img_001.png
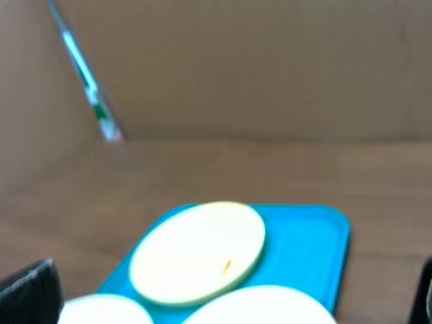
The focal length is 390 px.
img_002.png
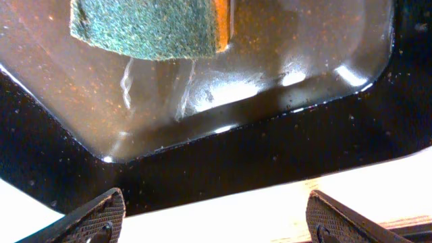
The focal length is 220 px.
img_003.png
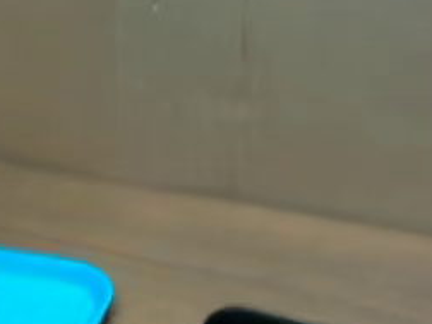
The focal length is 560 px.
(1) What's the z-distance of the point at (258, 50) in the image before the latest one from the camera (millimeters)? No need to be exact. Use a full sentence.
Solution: The estimated depth of the point at (258, 50) in the image before the latest one from the camera is 101 mm.
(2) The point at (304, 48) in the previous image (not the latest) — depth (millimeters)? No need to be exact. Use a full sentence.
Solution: Seen from the camera, the point at (304, 48) in the previous image (not the latest) lies at a depth of 99 mm.
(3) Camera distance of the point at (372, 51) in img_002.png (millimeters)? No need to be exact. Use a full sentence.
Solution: In camera coordinates, the point at (372, 51) in img_002.png has a depth of 100 mm.
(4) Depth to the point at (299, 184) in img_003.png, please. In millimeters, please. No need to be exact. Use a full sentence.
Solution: The image puts the point at (299, 184) in img_003.png at a depth of 642 mm.
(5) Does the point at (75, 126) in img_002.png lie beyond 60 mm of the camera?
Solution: Yes
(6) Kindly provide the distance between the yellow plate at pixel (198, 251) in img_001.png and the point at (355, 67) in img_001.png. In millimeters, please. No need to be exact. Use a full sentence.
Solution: In the real scene, the yellow plate at pixel (198, 251) in img_001.png and the point at (355, 67) in img_001.png are separated by 386 mm, point to point.
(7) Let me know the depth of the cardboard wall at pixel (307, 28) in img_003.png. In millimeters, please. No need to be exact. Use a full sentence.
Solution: The cardboard wall at pixel (307, 28) in img_003.png lies at roughly 579 mm from the camera.
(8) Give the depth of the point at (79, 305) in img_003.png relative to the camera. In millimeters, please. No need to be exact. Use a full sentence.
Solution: The camera is separated from the point at (79, 305) in img_003.png by 440 mm.
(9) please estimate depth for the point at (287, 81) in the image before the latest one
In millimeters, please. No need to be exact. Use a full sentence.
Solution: From the lens, the point at (287, 81) in the image before the latest one is about 110 mm away.
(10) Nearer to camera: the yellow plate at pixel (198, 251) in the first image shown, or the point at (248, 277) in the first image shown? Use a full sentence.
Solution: In the depth comparison of the yellow plate at pixel (198, 251) in the first image shown and the point at (248, 277) in the first image shown, the closer one is the point at (248, 277) in the first image shown.
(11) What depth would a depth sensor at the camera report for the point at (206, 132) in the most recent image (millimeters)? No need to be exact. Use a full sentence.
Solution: Along the camera's viewing axis, the point at (206, 132) in the most recent image is 651 mm out.
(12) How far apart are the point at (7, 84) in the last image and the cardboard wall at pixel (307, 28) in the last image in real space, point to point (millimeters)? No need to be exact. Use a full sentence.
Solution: The vector from the point at (7, 84) in the last image to the cardboard wall at pixel (307, 28) in the last image has a length of 388 mm.
